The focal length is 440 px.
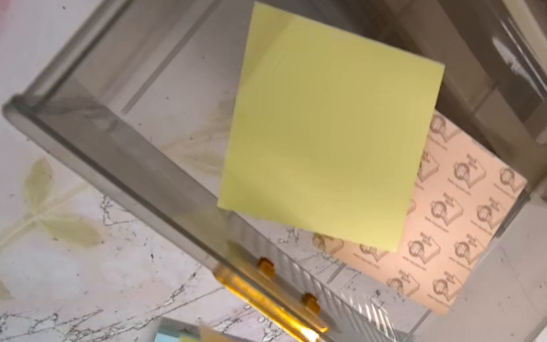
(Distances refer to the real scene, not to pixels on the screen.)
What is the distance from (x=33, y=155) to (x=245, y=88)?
14.6cm

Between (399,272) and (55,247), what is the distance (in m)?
0.19

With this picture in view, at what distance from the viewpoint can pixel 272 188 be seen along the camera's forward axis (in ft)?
0.63

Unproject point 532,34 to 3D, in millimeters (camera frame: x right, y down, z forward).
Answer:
(83, -42, 134)

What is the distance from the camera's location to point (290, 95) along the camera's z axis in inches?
7.37

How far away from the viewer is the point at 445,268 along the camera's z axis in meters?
0.20

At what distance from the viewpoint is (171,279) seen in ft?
0.96

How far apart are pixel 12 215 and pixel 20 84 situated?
0.06 m

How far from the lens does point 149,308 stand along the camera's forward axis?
29.3cm

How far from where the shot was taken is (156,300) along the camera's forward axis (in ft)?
0.96

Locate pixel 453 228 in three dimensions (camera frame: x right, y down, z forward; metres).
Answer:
(0.085, 0.025, 0.199)

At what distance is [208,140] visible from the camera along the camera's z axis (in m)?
0.29

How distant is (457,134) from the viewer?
193 mm

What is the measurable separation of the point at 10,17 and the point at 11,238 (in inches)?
4.11

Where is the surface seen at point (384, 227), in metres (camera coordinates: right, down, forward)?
(0.047, 0.022, 0.185)

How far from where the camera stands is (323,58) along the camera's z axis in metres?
0.18
